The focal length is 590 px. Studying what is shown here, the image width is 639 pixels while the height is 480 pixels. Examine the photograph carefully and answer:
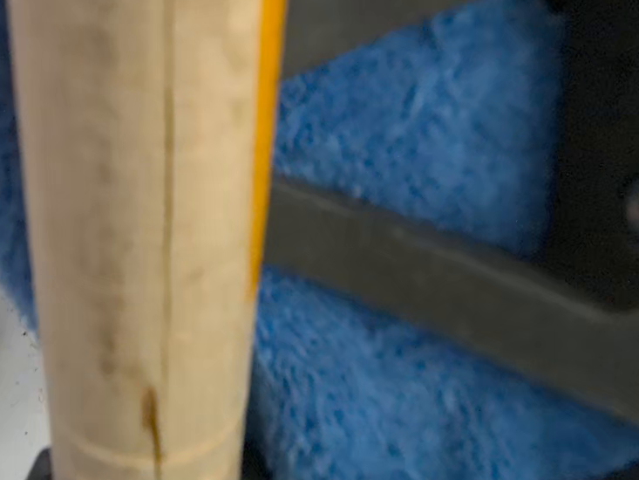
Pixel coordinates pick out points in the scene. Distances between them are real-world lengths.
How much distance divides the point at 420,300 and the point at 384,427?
0.017m

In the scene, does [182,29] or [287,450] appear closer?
[182,29]

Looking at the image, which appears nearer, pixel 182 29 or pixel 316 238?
pixel 182 29

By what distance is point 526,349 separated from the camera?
0.249ft

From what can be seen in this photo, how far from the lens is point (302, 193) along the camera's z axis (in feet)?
0.234

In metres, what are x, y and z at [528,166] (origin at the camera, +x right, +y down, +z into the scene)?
(0.024, -0.009, 0.081)

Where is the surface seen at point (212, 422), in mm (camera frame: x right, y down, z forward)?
(-12, 18, 64)

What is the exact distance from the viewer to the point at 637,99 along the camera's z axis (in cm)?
7.1

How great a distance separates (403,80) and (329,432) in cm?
4.1

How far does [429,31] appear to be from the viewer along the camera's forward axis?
7.2 cm

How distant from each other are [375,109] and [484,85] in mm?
13

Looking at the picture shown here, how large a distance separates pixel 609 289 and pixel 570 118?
0.060ft

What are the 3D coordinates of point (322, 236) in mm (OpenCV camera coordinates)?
(0, -1, 73)

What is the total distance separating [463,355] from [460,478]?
0.014 meters

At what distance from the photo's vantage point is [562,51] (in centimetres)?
7.7

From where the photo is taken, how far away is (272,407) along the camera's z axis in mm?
79

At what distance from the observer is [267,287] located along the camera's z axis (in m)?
0.076

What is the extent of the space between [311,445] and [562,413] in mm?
30

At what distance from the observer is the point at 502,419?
0.278ft

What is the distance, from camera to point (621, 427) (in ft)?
0.284

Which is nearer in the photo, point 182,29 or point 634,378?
point 182,29
